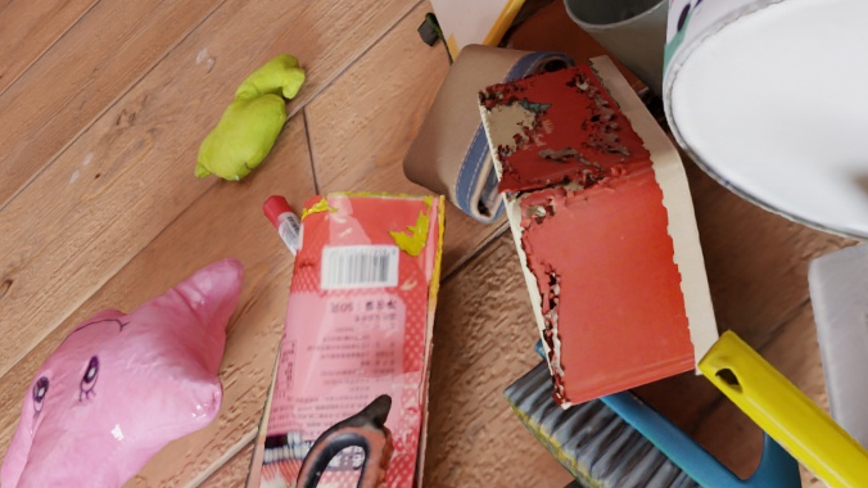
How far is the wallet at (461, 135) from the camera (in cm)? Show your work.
Edge pixels: (554, 52), (475, 220)
True span ≈ 9.7 cm
Span in pixels = sqrt((554 - 475)^2 + (220 - 52)^2) = 186 px
Focal length ≈ 1180 px
Depth = focal length * true span / span in pixels = 1180 * 9.7 / 186 = 61.5 cm
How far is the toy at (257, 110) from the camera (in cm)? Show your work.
Edge pixels: (295, 57), (215, 177)
True span ≈ 10.3 cm
Span in pixels = sqrt((295 - 215)^2 + (177 - 57)^2) = 144 px
Depth = focal length * true span / span in pixels = 1180 * 10.3 / 144 = 84.4 cm
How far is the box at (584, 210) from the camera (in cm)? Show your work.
Edge pixels: (562, 68), (646, 383)
True span ≈ 13.0 cm
Span in pixels = sqrt((646 - 562)^2 + (383 - 68)^2) = 326 px
Depth = focal length * true span / span in pixels = 1180 * 13.0 / 326 = 47.1 cm
